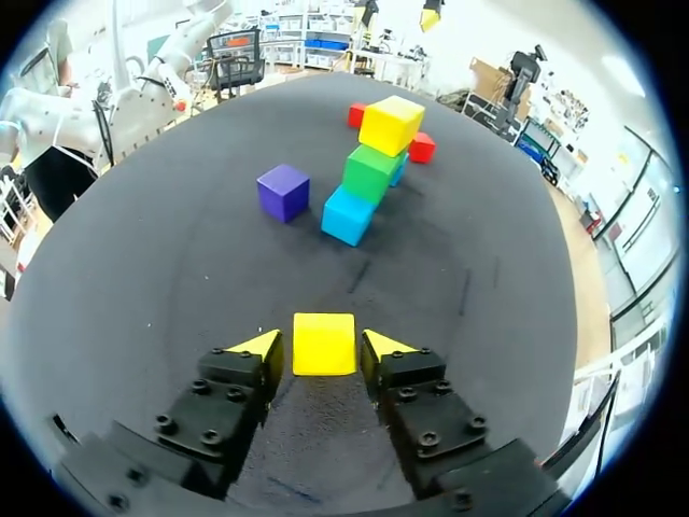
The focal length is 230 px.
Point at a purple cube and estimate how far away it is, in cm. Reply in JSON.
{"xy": [283, 185], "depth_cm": 16.0}
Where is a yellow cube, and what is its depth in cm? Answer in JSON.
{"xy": [324, 350], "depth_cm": 10.0}
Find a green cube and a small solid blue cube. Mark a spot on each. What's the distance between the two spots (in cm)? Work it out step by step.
Green cube: pixel (369, 169), depth ≈ 13.8 cm
Small solid blue cube: pixel (348, 214), depth ≈ 15.2 cm
Gap in the image plane ≈ 3.1 cm
Depth gap = 15.2 - 13.8 = 1.4 cm
Distance = sqrt(gap in the image plane^2 + depth gap^2) = sqrt(3.1^2 + 1.4^2) = 3.4 cm
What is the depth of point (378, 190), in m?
0.145
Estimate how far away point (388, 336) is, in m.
0.136
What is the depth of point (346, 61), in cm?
311.2
